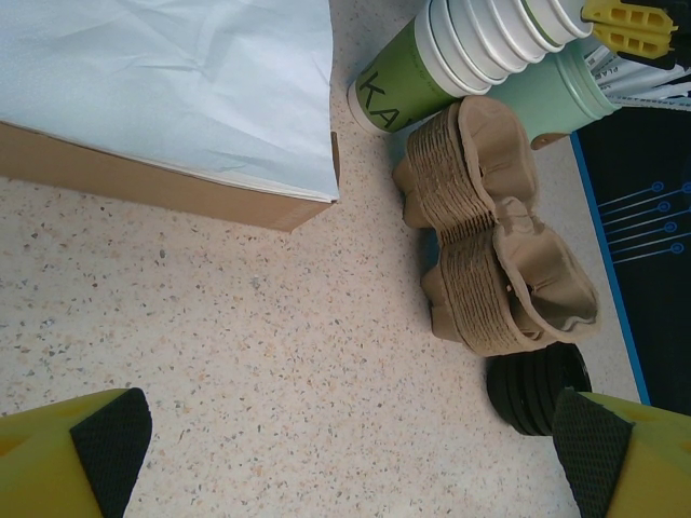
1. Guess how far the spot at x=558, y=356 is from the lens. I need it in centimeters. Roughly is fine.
39
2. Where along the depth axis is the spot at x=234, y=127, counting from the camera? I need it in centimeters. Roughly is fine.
24
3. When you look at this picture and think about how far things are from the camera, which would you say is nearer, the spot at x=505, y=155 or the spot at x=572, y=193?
spot at x=505, y=155
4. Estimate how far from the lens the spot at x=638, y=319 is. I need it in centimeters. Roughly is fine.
72
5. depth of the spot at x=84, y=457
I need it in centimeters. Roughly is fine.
7
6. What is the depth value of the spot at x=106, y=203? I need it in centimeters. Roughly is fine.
24
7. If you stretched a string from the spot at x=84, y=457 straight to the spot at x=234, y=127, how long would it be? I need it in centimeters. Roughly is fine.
21
